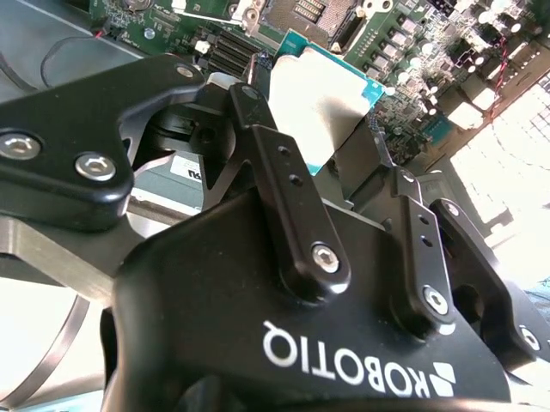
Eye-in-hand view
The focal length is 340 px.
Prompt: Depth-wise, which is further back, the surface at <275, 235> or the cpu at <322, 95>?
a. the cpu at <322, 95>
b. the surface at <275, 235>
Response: a

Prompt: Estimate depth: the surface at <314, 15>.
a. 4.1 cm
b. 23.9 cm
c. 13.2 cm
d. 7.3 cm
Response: b

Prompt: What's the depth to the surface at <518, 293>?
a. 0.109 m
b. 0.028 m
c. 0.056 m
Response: a

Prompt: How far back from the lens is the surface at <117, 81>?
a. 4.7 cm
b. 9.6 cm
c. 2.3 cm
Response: b

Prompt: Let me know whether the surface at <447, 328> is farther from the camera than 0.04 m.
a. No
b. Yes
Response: b

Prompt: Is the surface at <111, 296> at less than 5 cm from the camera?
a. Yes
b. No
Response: b

